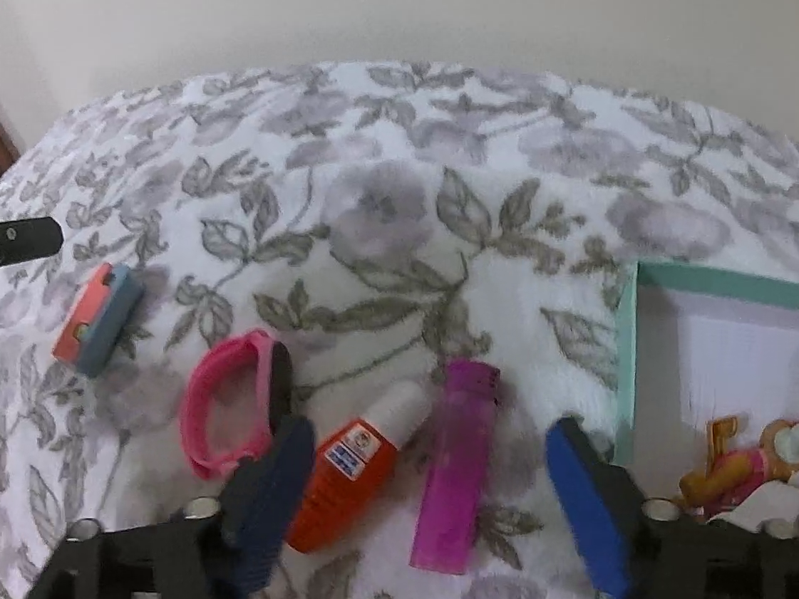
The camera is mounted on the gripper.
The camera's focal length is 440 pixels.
> With col = int(2 * x / width), which index would the pink wristband get, column 0 or column 1?
column 0
> After turning this image 90 degrees to the right, is the pink wristband in the bottom or top half?
top
